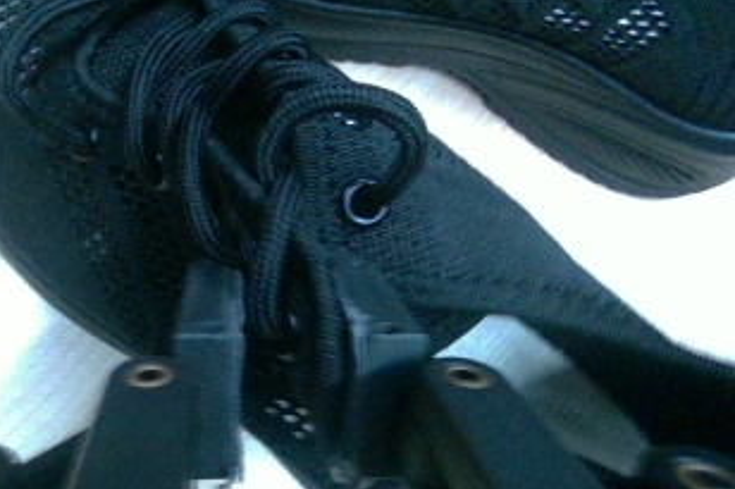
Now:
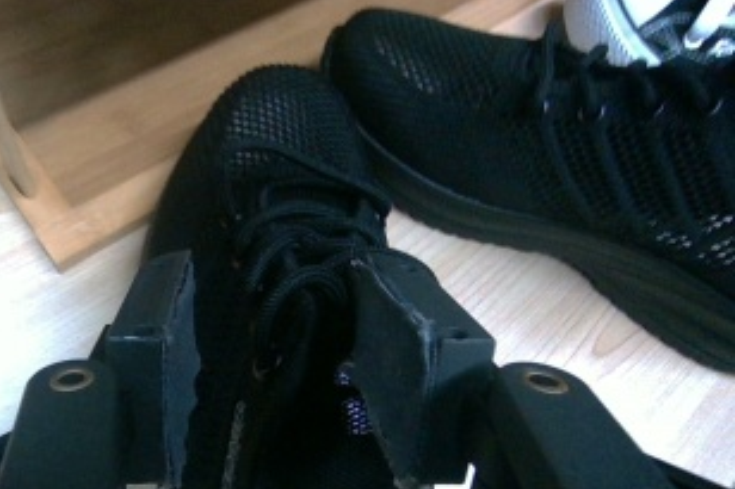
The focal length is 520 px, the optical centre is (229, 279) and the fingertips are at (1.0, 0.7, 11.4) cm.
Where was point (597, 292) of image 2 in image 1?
[490, 110]
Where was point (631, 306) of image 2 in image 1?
[528, 124]
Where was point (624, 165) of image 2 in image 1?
out of view
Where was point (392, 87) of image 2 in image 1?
out of view
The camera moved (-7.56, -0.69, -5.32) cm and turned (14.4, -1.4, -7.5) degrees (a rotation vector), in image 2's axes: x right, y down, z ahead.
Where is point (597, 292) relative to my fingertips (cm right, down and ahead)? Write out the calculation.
In image 1: (490, 110)
Lens distortion: small
Without the rotation = (490, 110) rotated by (-14.4, 1.4, 7.5) degrees = (506, 279)
Parallax in x = 506 − 597 = -91 px
Pixels from centre = 506 − 229 = 277 px
Depth = (focal length × move right − pixels from centre × move ahead) / parallax = (520 × (-7.56) − 277 × (-5.32)) / (-91) = (-3931.2 − (-1473.64)) / (-91) = -2457.56 / (-91) = 27.0 cm
Right of the camera ≈ 19.3 cm
Down from the camera ≈ 0.7 cm
From the fingertips = (right, down, depth) − fingertips = (19.3, 0.7, 27.0) − (1.0, 0.7, 11.4) = (18.3, 0.0, 15.6) cm
Is that point where the fingertips would close? no
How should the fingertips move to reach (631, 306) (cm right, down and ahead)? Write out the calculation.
In image 1: (528, 124)
Lens distortion: small
Without the rotation = (528, 124) rotated by (-14.4, 1.4, 7.5) degrees = (544, 297)
Parallax in x = 544 − 631 = -87 px
Pixels from centre = 544 − 229 = 315 px
Depth = (focal length × move right − pixels from centre × move ahead) / parallax = (520 × (-7.56) − 315 × (-5.32)) / (-87) = (-3931.2 − (-1675.8)) / (-87) = -2255.4 / (-87) = 25.9 cm
Right of the camera ≈ 20.3 cm
Down from the camera ≈ 1.4 cm
From the fingertips = (right, down, depth) − fingertips = (20.3, 1.4, 25.9) − (1.0, 0.7, 11.4) = (19.3, 0.7, 14.5) cm
Is that point where the fingertips would close? no
